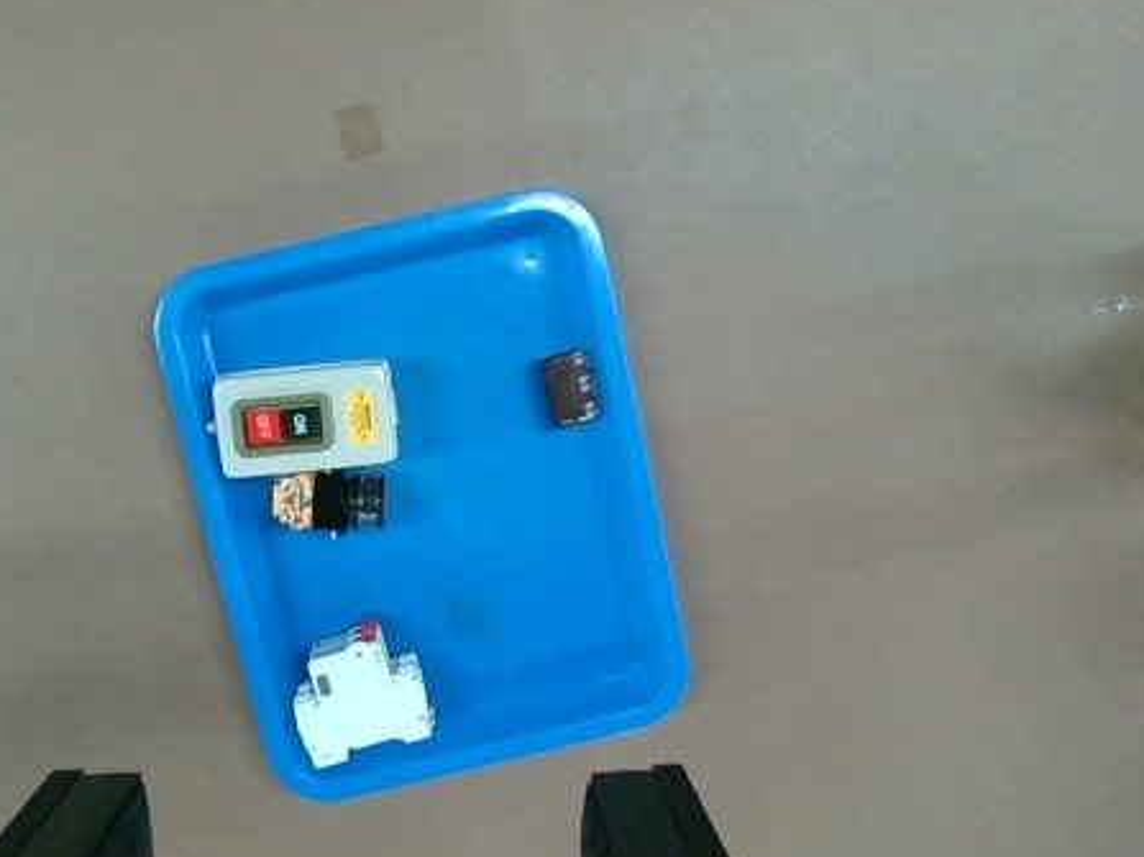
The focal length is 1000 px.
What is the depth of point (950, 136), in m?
0.595
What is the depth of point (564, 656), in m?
0.632
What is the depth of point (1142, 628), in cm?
64.5
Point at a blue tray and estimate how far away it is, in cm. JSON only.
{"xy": [515, 566], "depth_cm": 62.2}
